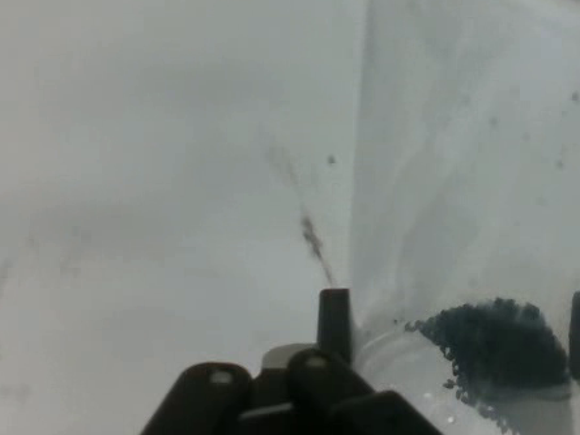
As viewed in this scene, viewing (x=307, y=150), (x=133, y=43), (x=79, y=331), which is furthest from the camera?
(x=133, y=43)

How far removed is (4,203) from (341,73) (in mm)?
153

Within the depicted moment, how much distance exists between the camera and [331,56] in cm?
36.5

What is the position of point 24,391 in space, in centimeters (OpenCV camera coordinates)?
(-8.9, 5.8, 27.6)

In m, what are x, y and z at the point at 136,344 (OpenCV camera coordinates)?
(-0.054, 0.044, 0.284)

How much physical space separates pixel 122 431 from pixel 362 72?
0.182m

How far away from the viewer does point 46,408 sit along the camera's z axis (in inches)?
10.72

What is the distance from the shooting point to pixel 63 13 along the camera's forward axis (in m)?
0.393

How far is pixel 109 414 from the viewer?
269 mm

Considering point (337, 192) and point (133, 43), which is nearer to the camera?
point (337, 192)

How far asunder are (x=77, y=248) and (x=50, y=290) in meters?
0.019

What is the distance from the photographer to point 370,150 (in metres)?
0.320

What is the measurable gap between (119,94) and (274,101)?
70 mm

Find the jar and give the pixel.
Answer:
(542, 132)

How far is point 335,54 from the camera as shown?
36.5cm

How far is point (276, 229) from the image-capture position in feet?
1.016

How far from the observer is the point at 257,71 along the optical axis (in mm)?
362

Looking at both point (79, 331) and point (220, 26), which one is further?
point (220, 26)
